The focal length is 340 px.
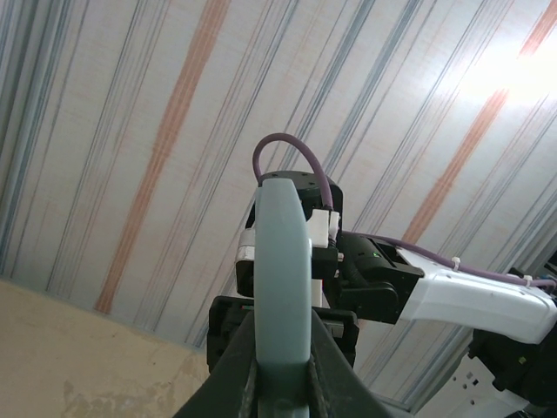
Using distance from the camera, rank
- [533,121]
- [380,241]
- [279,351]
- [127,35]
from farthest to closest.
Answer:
[533,121] > [127,35] > [380,241] > [279,351]

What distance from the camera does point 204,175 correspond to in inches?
25.62

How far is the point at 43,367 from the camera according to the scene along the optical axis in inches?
20.38

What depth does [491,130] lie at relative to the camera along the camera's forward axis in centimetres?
64.2

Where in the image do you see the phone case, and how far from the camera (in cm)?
(280, 279), 6.9 cm

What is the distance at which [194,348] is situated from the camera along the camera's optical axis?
759 millimetres

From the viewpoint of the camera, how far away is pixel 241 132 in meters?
0.63

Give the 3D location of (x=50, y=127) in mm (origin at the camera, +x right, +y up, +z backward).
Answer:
(-409, 144, -612)

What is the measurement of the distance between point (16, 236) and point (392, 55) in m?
0.80

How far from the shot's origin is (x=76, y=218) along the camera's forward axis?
2.184 feet

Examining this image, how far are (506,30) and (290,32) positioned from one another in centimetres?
38.2

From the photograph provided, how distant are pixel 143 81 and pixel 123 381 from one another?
1.686 feet

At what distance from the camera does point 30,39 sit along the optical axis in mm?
550

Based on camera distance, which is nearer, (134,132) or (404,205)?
(134,132)

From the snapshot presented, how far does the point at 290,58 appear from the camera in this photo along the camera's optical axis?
1.949ft

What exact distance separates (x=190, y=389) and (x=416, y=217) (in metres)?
0.54

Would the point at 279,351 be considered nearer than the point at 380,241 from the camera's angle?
Yes

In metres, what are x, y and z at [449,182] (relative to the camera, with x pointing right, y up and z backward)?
(0.347, 0.048, -0.670)
